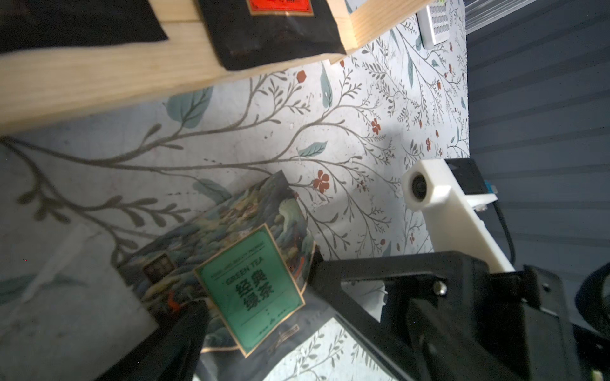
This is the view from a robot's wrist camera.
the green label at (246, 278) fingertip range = 3.3 centimetres
